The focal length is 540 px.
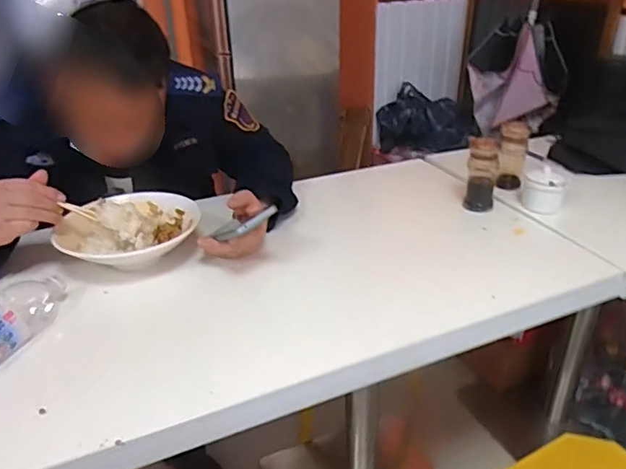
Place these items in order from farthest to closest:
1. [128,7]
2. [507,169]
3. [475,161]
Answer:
[507,169]
[475,161]
[128,7]

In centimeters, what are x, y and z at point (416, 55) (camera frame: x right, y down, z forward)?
(39.7, -68.5, 205.6)

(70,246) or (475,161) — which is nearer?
(70,246)

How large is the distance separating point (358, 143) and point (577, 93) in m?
0.811

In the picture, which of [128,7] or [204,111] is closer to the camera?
[128,7]

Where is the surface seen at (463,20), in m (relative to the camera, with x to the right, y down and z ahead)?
(0.586, -0.831, 2.072)

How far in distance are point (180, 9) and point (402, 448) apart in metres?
1.788

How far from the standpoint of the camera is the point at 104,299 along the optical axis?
84.7 cm

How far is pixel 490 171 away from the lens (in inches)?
41.57

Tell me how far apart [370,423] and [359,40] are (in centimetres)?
127.0

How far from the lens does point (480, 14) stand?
2060 millimetres

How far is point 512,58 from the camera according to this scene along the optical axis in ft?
5.516

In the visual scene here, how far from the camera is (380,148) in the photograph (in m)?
2.016

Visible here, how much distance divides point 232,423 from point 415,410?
1103 mm

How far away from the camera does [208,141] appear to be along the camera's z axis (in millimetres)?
1149

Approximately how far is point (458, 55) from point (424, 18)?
21.8cm

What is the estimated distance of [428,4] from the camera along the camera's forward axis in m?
1.998

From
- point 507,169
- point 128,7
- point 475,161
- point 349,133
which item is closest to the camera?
point 128,7

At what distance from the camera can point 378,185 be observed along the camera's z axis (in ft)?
4.014

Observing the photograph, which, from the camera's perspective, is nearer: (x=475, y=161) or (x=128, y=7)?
(x=128, y=7)

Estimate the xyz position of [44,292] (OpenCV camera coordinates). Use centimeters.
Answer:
(-39.3, 8.5, 81.0)

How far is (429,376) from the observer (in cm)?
162.6

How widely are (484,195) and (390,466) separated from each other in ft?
3.218
